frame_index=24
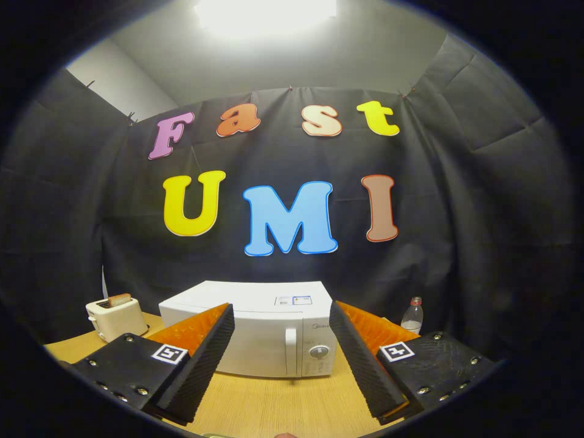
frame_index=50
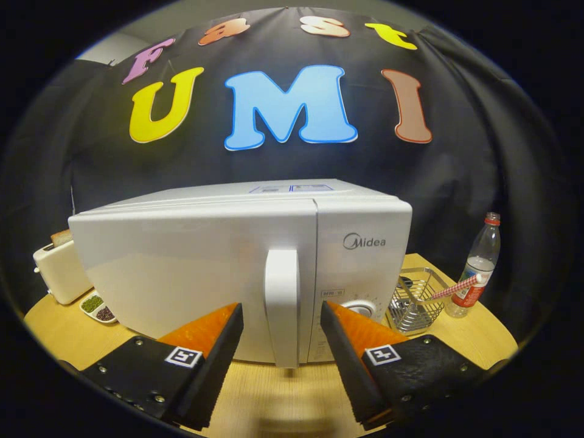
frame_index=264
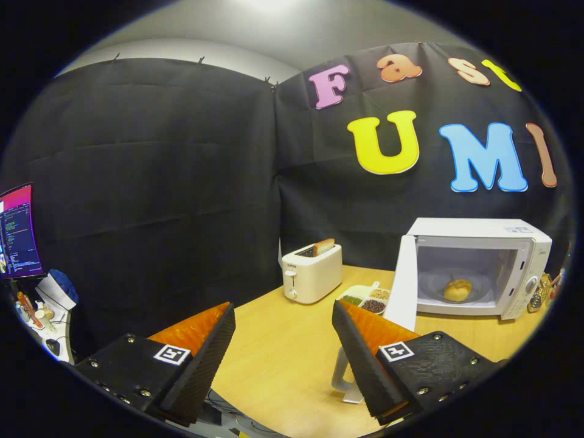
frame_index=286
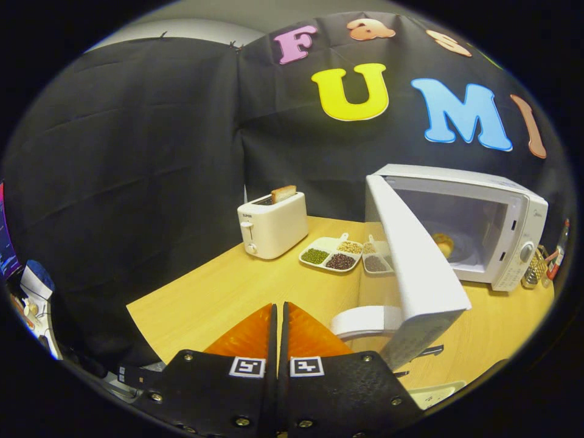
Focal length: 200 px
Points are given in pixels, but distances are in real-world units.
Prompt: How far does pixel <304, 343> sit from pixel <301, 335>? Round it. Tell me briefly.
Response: Roughly 1 cm.

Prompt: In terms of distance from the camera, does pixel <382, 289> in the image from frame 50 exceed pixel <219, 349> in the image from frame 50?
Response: Yes

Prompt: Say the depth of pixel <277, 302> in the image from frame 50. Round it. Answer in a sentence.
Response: It's roughly 11 cm from the lens.

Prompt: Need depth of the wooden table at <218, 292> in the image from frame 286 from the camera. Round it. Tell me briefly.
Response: 41 cm.

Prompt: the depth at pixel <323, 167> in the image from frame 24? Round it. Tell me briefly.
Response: Close to 77 cm.

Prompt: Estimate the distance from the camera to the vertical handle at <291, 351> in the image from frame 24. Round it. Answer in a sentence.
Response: The depth is 31 cm.

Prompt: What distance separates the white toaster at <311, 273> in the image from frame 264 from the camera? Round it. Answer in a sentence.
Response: I'd say 52 cm.

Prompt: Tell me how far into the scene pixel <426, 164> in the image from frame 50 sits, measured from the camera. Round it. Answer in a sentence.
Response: The camera is 45 cm from pixel <426, 164> in the image from frame 50.

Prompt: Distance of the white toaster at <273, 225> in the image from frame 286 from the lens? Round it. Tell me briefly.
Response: 51 cm.

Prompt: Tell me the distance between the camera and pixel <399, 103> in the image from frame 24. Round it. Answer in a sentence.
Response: The depth is 83 cm.

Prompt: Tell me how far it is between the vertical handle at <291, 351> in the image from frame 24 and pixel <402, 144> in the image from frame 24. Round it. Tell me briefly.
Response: Looks like 100 cm.

